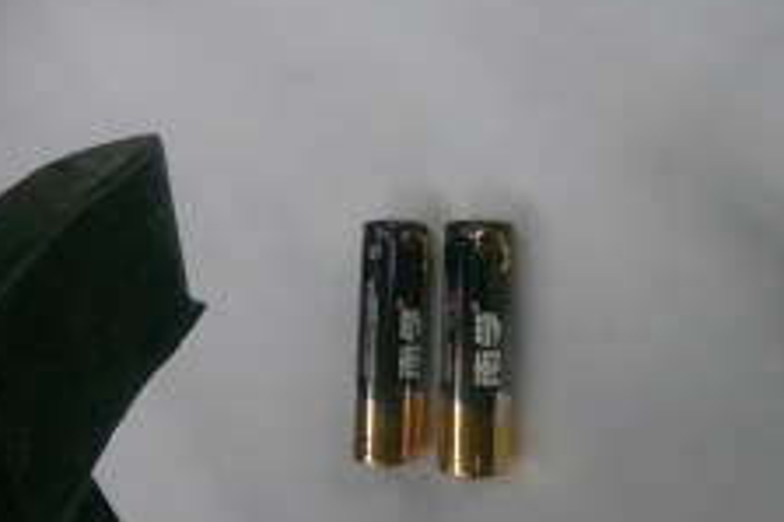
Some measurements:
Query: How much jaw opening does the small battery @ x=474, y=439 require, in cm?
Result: 1.3
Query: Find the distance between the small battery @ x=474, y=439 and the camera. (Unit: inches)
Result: 5.7
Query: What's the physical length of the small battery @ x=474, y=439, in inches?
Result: 1.9
